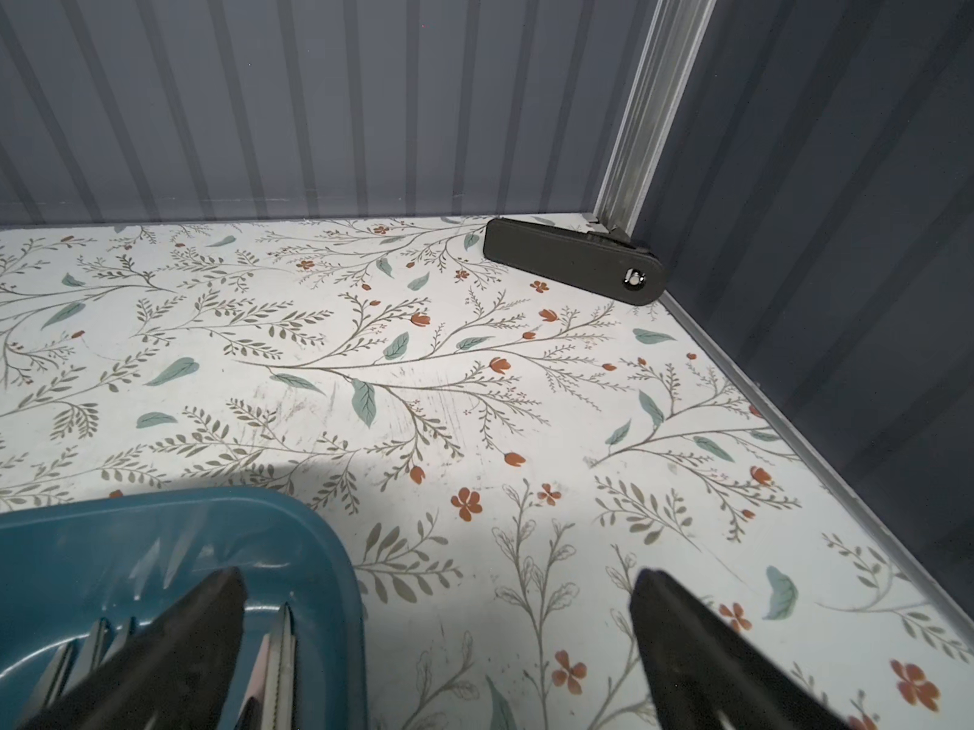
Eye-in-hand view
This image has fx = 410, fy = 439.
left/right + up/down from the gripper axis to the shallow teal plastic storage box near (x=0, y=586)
152 millimeters left, 40 millimeters down.

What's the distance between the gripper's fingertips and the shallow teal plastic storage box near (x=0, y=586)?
Roughly 159 millimeters.

